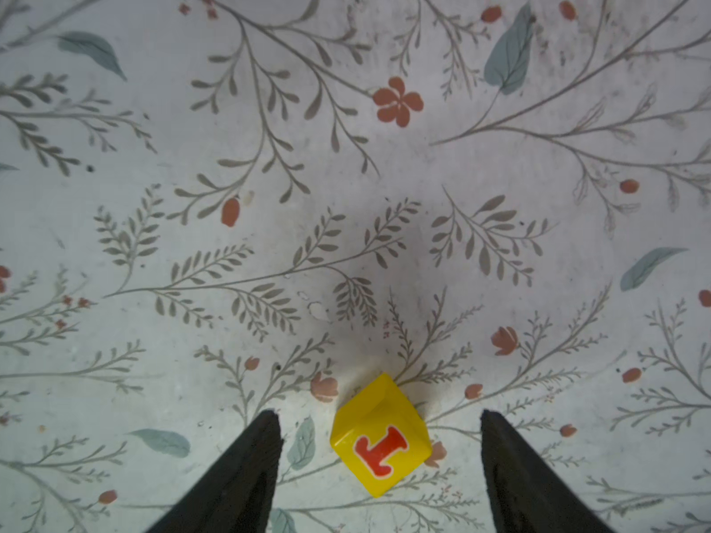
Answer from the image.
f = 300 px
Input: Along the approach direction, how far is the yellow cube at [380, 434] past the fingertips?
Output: approximately 0.5 inches
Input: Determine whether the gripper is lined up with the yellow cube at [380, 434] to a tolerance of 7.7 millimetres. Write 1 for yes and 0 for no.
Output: 0
